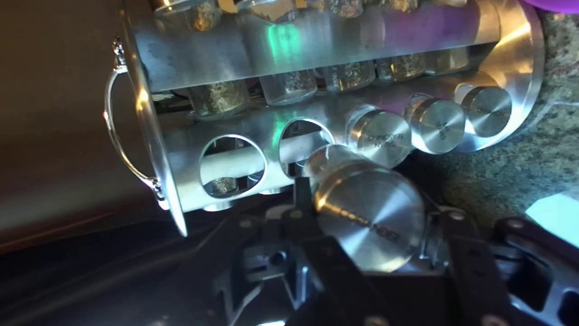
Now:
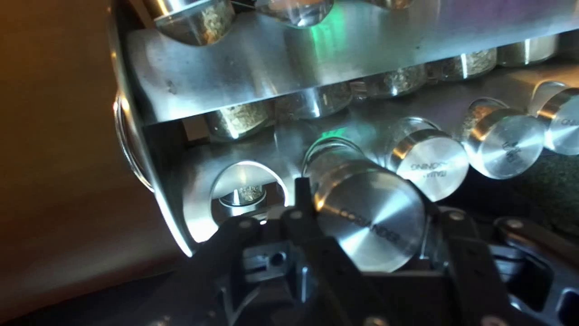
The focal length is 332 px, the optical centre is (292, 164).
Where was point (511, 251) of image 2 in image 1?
on the gripper
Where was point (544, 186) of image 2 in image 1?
[443, 170]
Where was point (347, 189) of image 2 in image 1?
moved
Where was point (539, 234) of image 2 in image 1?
on the gripper
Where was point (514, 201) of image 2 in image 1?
[420, 178]
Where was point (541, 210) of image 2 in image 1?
[438, 187]
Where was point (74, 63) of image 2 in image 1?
out of view
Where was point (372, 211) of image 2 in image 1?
moved
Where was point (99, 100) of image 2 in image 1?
[28, 39]
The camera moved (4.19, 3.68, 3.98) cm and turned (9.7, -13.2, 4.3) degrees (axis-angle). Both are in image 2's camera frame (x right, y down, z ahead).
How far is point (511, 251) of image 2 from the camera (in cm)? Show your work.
Same point in image 1: it moves with the camera, so can't triangulate
Estimated depth: about 11.2 cm
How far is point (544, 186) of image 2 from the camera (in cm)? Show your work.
Same point in image 1: (443, 170)
Lens distortion: small
With the camera's turn undone = (443, 170) rotated by (-9.7, 13.2, -4.3) degrees = (554, 216)
Disparity in y = 216 - 186 = 30 px
Pixels from centre = 216 - 164 = 52 px
Depth = (focal length * move down - pixels from centre * move ahead) / disparity = (332 * 3.68 - 52 * 3.98) / 30 = (1221.76 - 206.96) / 30 = 1014.8 / 30 = 33.8 cm
